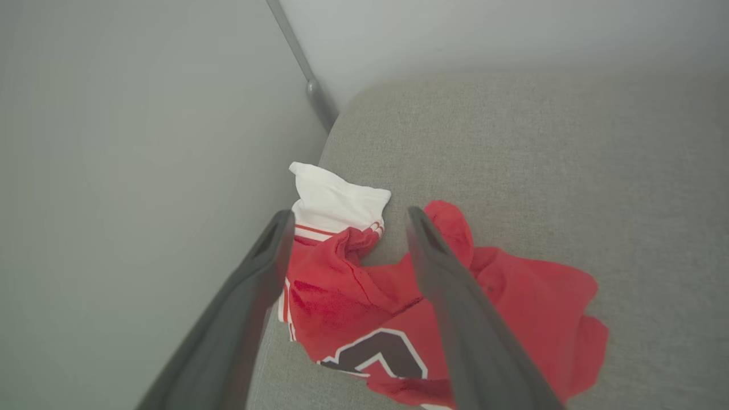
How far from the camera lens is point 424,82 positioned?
375mm

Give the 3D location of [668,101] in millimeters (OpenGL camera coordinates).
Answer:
(317, 98, -273)

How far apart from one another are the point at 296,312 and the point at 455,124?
257mm

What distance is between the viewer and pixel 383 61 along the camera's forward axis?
56.3 centimetres

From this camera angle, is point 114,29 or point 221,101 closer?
point 114,29

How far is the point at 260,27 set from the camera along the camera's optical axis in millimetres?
454

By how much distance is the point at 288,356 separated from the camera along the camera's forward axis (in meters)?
0.262

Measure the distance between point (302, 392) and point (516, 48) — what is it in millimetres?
568

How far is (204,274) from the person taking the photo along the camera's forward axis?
1.450 feet

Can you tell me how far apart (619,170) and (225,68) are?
0.497 metres

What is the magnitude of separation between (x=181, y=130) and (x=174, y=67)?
0.257 feet

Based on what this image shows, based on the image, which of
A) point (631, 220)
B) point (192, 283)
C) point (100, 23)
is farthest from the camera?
point (192, 283)

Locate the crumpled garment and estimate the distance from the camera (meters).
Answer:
[512, 296], 0.181 meters

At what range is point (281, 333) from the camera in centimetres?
27.4

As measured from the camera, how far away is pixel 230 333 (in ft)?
0.202

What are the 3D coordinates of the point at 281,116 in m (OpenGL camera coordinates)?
(-0.163, 0.155, -0.549)

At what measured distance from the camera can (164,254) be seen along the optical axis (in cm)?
37.6

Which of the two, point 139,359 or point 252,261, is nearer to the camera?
point 252,261
